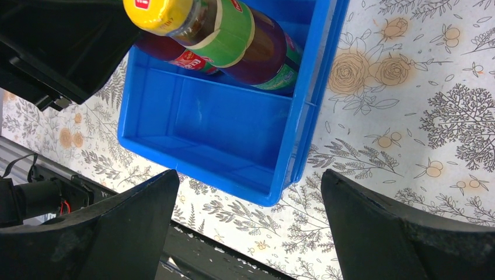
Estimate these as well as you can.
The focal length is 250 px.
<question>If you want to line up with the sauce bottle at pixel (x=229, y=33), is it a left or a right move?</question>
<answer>left</answer>
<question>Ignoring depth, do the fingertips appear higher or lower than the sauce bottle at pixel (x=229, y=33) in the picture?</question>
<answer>lower</answer>
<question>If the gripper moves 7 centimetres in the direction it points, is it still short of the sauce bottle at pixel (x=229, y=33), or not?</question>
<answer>no</answer>
